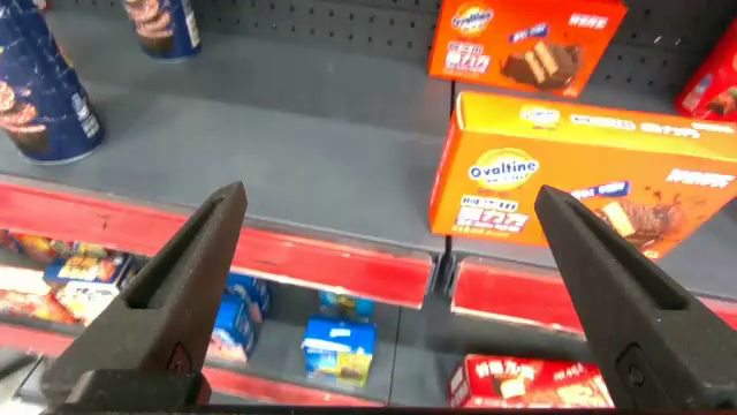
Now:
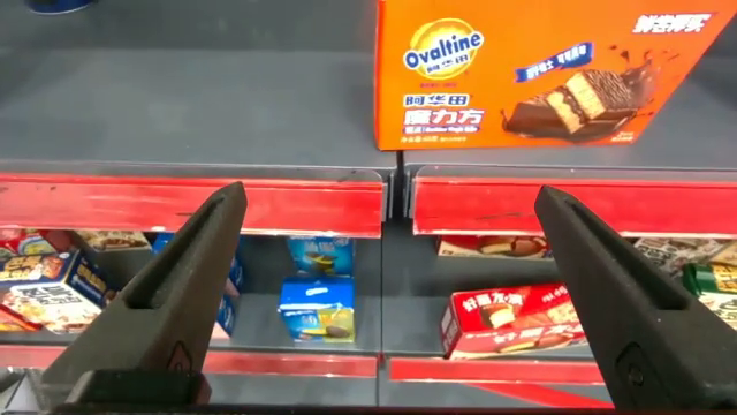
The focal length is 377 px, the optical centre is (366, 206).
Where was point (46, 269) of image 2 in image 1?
[101, 271]
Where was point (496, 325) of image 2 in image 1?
[506, 396]
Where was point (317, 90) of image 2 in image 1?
[380, 165]
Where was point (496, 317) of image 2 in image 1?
[507, 387]
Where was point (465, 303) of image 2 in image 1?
[478, 368]
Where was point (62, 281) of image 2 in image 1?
[113, 285]
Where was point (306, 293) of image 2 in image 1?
[330, 333]
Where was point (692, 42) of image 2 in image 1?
[716, 194]
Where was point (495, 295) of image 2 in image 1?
[508, 364]
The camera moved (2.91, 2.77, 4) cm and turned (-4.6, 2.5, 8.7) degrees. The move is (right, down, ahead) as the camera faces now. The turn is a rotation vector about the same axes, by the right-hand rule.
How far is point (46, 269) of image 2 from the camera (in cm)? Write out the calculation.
Same point in image 1: (101, 271)
Lens distortion: small
Corrected for the turn = (101, 271) rotated by (4.6, -2.5, -8.7) degrees = (91, 283)
Shift in x = 91 − 46 = 45 px
Pixels from centre = 91 − 366 = -275 px
Depth = (focal length × move right − pixels from centre × move ahead) / shift = (377 × 2.91 − (-275) × 4) / 45 = (1097.07 − (-1100)) / 45 = 2197.07 / 45 = 48.8 cm
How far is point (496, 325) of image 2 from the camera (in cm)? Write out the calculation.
Same point in image 1: (506, 396)
Lens distortion: small
Corrected for the turn = (506, 396) rotated by (4.6, -2.5, -8.7) degrees = (507, 336)
Shift in x = 507 − 496 = 11 px
Pixels from centre = 507 − 366 = 141 px
Depth = (focal length × move right − pixels from centre × move ahead) / shift = (377 × 2.91 − 141 × 4) / 11 = (1097.07 − 564) / 11 = 533.07 / 11 = 48.5 cm
